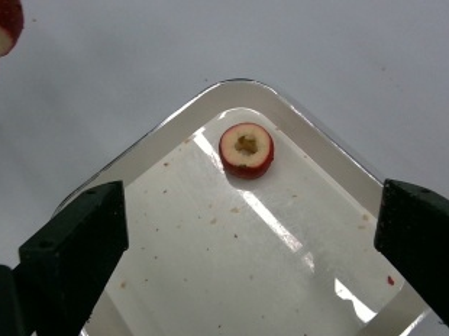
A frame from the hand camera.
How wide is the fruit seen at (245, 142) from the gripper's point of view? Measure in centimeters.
~2.7 cm
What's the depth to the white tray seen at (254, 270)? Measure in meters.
~0.157 m
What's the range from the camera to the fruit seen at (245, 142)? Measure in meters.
~0.167 m
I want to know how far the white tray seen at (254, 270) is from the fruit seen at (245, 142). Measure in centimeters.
~6.5 cm
